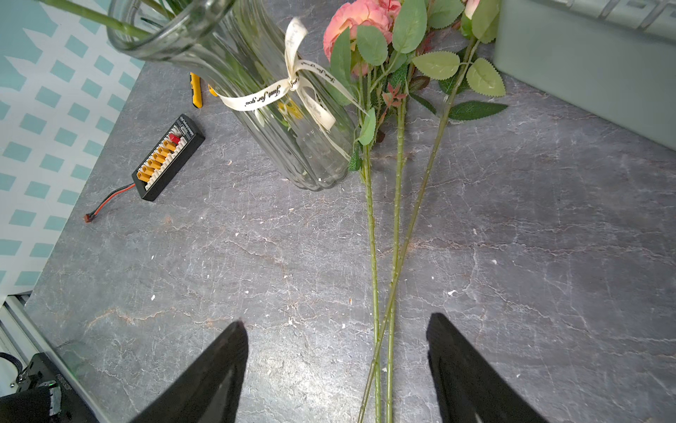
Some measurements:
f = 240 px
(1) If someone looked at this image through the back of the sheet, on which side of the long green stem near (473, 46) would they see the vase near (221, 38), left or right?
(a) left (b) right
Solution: b
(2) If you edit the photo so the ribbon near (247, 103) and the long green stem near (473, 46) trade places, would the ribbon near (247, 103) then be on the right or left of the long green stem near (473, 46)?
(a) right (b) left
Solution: a
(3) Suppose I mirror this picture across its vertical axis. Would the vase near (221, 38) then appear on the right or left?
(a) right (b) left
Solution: a
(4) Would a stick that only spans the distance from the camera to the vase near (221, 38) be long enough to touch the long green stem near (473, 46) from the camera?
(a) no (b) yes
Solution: a
